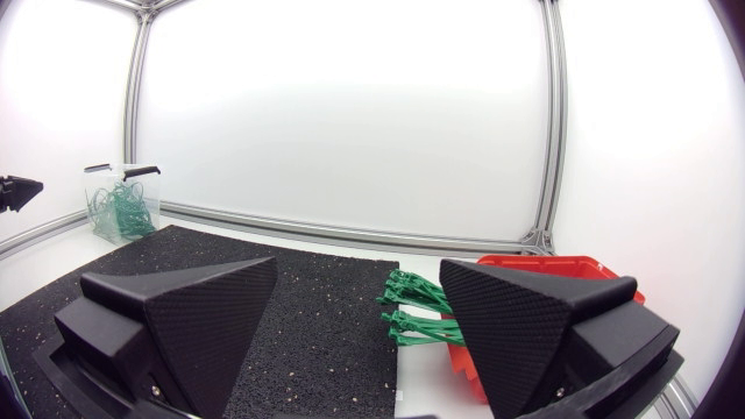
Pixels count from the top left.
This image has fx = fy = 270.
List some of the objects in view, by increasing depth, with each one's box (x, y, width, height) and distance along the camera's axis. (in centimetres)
green cable tie: [389, 329, 52, 17]; 21.3 cm
red plastic bin: [448, 255, 197, 148]; 26.7 cm
black speckled mat: [0, 227, 398, 191]; 27.5 cm

